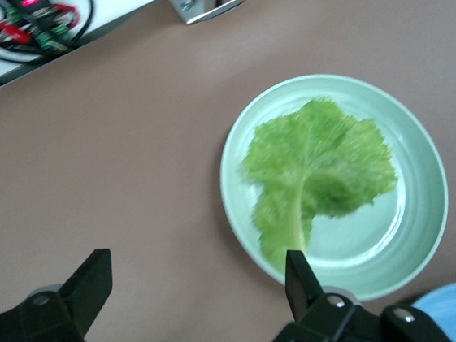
- Drag the lettuce horizontally toward the nearest side edge of the frame. Which of its sides is at the back, left or right?
- Left.
- Suppose the planner flips the frame vertically. Which side, right or left, holds the lettuce?
- Right.
- Suppose you trimmed away the right half of the picture. Would most of the plate near x=366, y=253 remain?
- No.
